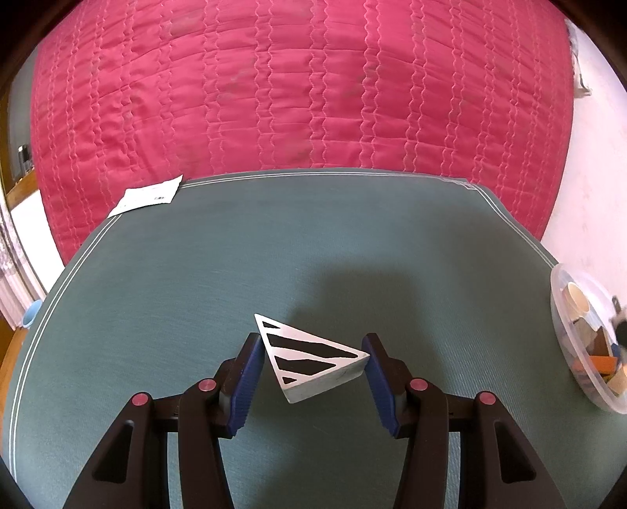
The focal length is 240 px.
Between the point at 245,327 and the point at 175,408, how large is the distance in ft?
0.34

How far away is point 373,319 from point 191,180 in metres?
0.43

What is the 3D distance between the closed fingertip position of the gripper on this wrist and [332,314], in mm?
54

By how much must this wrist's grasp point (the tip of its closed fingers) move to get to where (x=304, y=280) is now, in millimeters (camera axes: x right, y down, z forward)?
(-9, -29, 78)

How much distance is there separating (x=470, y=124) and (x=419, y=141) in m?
0.15

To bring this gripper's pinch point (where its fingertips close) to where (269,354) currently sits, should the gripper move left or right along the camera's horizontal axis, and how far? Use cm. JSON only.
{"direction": "left", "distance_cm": 2.0}

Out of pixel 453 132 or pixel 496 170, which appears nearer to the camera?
pixel 453 132

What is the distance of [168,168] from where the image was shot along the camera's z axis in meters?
0.40

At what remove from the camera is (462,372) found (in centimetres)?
14.1

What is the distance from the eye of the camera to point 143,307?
0.18 metres

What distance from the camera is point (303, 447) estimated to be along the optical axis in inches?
4.32

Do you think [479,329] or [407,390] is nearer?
[407,390]

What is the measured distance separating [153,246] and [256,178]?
225mm

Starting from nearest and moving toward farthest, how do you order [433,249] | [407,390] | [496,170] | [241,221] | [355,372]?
[407,390]
[355,372]
[433,249]
[241,221]
[496,170]

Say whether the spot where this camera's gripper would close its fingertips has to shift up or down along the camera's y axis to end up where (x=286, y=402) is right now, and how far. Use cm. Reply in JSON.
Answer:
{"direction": "down", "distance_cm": 4.3}

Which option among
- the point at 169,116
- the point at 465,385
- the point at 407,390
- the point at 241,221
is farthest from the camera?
the point at 169,116

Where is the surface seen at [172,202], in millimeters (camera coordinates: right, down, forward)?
(-238, -120, 338)

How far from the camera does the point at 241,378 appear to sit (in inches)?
3.21

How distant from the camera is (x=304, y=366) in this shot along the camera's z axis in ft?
0.32

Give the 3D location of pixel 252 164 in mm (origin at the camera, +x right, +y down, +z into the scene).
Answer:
(-123, -215, 427)

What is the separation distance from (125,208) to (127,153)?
0.15m

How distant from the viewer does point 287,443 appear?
0.11m

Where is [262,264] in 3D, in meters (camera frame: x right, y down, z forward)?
(-0.050, -0.010, 0.225)

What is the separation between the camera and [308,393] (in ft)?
0.33

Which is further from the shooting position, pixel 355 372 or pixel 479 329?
pixel 479 329

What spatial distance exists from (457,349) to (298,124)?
0.43 metres

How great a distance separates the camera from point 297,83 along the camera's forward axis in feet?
1.11
